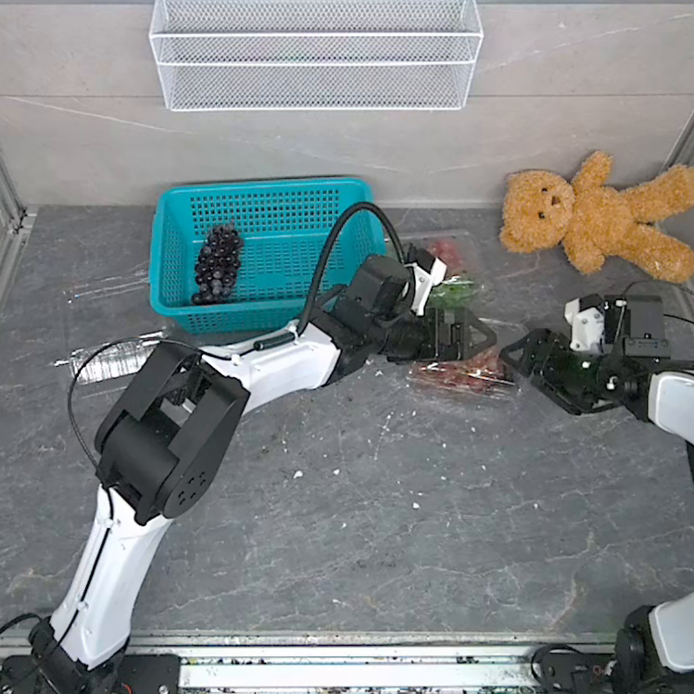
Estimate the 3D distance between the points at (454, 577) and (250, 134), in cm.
74.3
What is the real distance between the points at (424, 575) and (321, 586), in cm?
12.8
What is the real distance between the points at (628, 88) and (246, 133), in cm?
62.2
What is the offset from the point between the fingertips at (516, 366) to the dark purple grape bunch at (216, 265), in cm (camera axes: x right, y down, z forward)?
-44.2, -14.2, 16.0
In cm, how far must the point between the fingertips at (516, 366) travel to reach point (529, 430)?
9.7
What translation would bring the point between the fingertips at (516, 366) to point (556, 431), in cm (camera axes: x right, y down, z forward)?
6.1, 9.4, 1.3
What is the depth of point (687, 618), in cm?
60.7
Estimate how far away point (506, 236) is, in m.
1.162
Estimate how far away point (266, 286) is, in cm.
111.5
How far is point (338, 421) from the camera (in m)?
0.970
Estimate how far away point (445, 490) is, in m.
0.902
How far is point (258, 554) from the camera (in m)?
0.850
